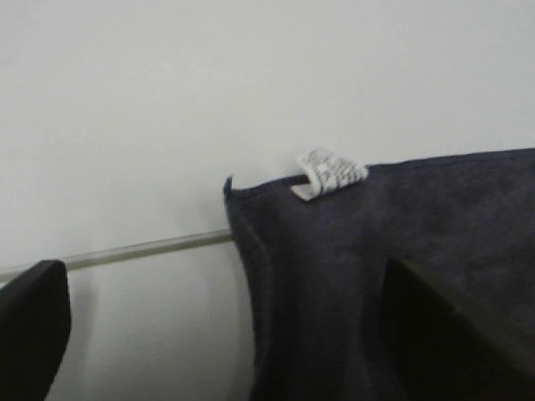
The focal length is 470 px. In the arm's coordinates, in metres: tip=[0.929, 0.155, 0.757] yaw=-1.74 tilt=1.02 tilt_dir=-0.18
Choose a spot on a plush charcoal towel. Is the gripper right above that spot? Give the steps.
Plush charcoal towel: pixel (456, 213)
Where the gripper would land: (218, 346)
Error right in the picture ≈ 0.095 m
Error up in the picture ≈ 0.054 m
Picture right, in the arm's axes = (cos(yaw), sin(yaw)) = (cos(-1.74), sin(-1.74)) = (-0.168, -0.986)
Picture up, in the arm's axes = (-sin(yaw), cos(yaw)) = (0.986, -0.168)
Move = error right * picture right + error up * picture up = 0.095 * (-0.168, -0.986) + 0.054 * (0.986, -0.168) = (0.037, -0.103) m
Goal = tip + move = (0.929, 0.155) + (0.037, -0.103) = (0.966, 0.052) m
Length of the move = sqrt(0.037^2 + (-0.103)^2) = 0.109 m
Lined up (within 0.02 m)? 0.109 >= 0.02, so no
